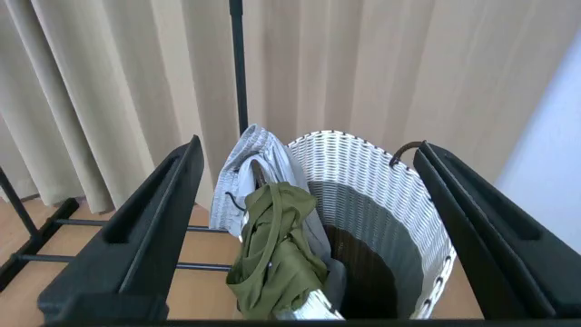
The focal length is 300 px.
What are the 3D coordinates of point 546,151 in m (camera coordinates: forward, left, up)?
(0.813, -0.722, 0.037)

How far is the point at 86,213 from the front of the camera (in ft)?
3.46

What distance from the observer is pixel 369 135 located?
3.222 feet

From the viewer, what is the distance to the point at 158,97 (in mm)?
885

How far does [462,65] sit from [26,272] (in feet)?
4.60

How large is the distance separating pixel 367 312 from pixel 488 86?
2.389 feet

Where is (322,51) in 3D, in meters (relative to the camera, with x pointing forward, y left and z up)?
(0.838, -0.098, 0.322)

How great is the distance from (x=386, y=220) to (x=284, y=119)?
17.56 inches

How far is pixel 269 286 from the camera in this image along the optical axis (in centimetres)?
44.7

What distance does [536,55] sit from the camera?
75.7 centimetres

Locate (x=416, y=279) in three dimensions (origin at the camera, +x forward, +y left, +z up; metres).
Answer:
(0.621, -0.271, -0.244)

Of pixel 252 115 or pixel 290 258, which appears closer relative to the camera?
pixel 290 258

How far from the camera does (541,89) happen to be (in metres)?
0.80

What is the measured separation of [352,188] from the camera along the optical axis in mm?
823

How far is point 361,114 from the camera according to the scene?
3.130 feet

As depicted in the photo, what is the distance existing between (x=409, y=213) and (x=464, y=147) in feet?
1.50

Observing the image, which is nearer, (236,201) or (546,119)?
(236,201)

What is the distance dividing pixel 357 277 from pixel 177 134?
721 mm

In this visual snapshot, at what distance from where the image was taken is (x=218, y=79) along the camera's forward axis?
2.969 ft

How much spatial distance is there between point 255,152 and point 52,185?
0.89 m

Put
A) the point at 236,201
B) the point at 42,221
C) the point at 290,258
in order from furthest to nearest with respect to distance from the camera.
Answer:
the point at 42,221, the point at 236,201, the point at 290,258

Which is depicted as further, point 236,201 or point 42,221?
point 42,221

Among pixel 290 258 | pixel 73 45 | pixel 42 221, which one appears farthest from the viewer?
pixel 42 221
